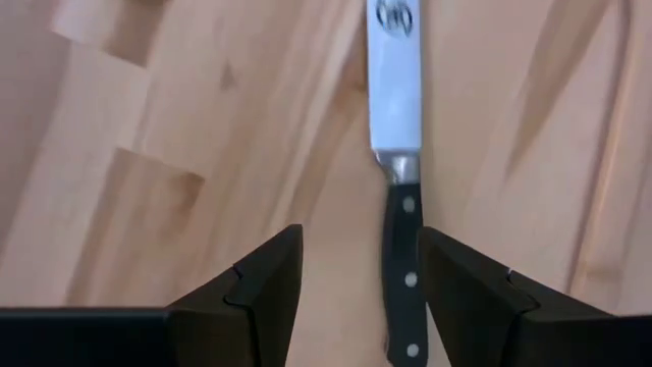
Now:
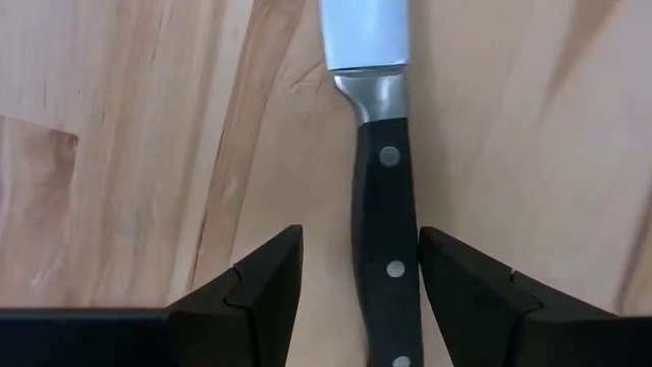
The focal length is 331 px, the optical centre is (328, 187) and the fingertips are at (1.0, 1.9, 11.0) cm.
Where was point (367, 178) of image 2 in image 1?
[394, 221]
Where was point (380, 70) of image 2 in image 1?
[403, 151]
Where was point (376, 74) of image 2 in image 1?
[400, 154]
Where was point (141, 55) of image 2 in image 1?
[254, 128]
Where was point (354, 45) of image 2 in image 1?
[387, 133]
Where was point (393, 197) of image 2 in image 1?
[412, 233]
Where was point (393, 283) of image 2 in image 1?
[408, 292]
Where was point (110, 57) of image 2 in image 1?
[235, 129]
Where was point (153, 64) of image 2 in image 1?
[261, 133]
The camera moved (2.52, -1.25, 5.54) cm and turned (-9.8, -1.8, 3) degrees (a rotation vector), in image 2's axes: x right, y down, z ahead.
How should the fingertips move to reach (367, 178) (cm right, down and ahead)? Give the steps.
Match in image 1: (394, 221)
Lens distortion: small
Corrected for the turn = (394, 221) rotated by (9.8, 1.8, -3) degrees = (405, 160)
Parallax in x = 405 − 367 = 38 px
Pixels from centre = 405 − 328 = 77 px
Depth = (focal length × move right − pixels from centre × move ahead) ÷ parallax = (331 × 2.52 − 77 × 5.54) ÷ 38 = (834.12 − 426.58) ÷ 38 = 407.54 ÷ 38 = 10.7 cm
Right of the camera = (x − centre x) × depth ÷ focal length = (367 − 328) × 10.7 ÷ 331 = 1.3 cm
Down from the camera = (y − centre y) × depth ÷ focal length = (178 − 187) × 10.7 ÷ 331 = -0.3 cm
Offset = (right, down, depth) − fingertips = (1.3, -0.3, 10.7) − (1.0, 1.9, 11.0) = (0.3, -2.2, -0.3) cm
Is that point where the fingertips would close? no
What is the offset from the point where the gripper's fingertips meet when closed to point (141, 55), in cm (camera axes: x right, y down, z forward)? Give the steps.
Match in image 1: (254, 128)
Lens distortion: small
Corrected for the turn = (254, 128) rotated by (9.8, 1.8, -3) degrees = (257, 72)
Parallax in x = 257 − 141 = 116 px
Pixels from centre = 257 − 328 = -71 px
Depth = (focal length × move right − pixels from centre × move ahead) ÷ parallax = (331 × 2.52 − (-71) × 5.54) ÷ 116 = (834.12 − (-393.34)) ÷ 116 = 1227.46 ÷ 116 = 10.6 cm
Right of the camera = (x − centre x) × depth ÷ focal length = (141 − 328) × 10.6 ÷ 331 = -6.0 cm
Down from the camera = (y − centre y) × depth ÷ focal length = (55 − 187) × 10.6 ÷ 331 = -4.2 cm
Offset = (right, down, depth) − fingertips = (-6.0, -4.2, 10.6) − (1.0, 1.9, 11.0) = (-7.0, -6.1, -0.4) cm
Is that point where the fingertips would close? no
